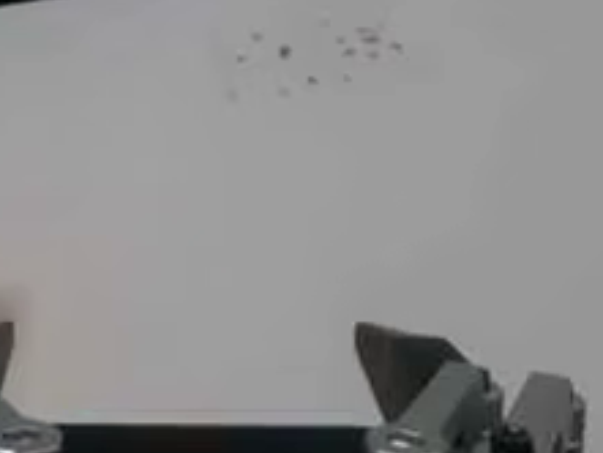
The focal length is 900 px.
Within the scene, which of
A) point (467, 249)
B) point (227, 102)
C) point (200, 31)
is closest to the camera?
point (467, 249)

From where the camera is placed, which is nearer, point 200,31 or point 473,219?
point 473,219

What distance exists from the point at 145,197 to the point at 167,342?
107 mm

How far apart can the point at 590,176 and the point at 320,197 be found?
129mm

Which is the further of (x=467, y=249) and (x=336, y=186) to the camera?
(x=336, y=186)

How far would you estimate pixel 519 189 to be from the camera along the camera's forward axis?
0.453 m

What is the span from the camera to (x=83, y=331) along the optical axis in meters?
0.388

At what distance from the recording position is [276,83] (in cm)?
55.0

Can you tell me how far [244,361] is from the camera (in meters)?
0.372

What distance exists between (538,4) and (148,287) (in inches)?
13.69

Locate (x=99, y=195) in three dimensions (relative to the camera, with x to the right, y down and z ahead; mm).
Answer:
(-108, -16, 467)

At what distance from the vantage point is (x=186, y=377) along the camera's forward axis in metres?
0.366

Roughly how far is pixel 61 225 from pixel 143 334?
0.308 feet

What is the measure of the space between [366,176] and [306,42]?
0.514 feet

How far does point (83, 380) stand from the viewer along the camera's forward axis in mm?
365

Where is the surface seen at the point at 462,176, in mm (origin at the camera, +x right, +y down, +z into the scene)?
(78, -26, 466)

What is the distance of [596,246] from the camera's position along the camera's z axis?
1.374ft

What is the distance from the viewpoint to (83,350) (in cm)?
38.0

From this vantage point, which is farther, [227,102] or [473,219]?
[227,102]

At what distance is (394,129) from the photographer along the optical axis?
50.0 centimetres

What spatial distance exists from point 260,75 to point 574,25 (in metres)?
0.197

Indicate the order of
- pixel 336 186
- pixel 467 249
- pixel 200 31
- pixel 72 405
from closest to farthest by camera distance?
pixel 72 405, pixel 467 249, pixel 336 186, pixel 200 31

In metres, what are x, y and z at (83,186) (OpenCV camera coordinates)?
(-0.118, -0.021, 0.473)
